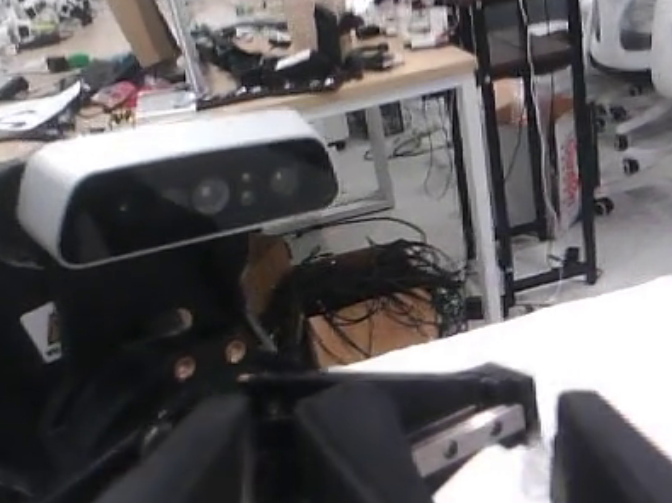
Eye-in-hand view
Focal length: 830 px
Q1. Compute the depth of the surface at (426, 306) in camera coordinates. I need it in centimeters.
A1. 201.3 centimeters.

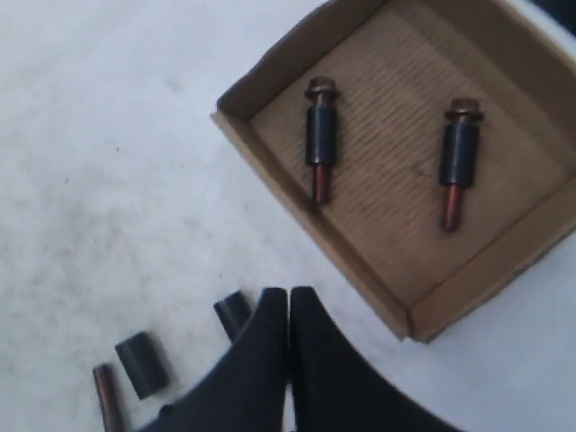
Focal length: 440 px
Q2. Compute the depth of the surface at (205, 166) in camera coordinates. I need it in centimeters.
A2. 27.2 centimeters.

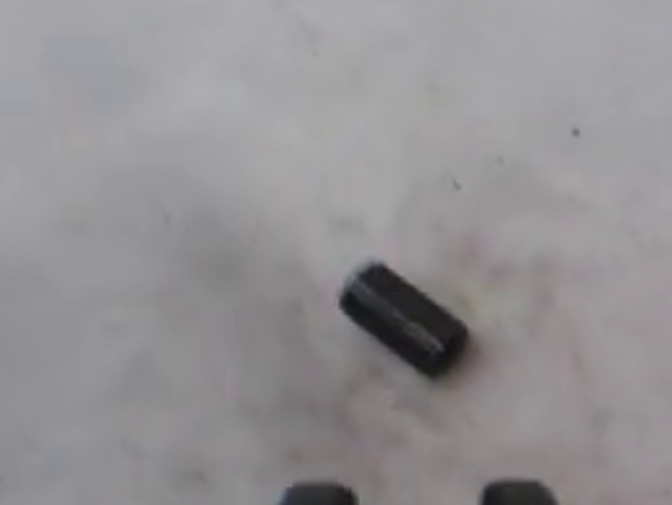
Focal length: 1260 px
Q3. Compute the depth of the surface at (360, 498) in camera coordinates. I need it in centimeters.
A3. 34.1 centimeters.

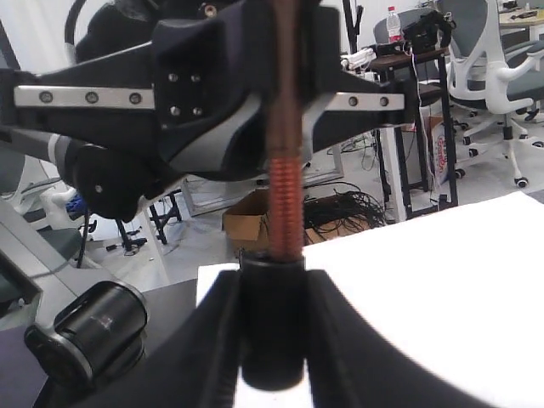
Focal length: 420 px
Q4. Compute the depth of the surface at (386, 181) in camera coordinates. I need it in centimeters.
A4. 229.8 centimeters.

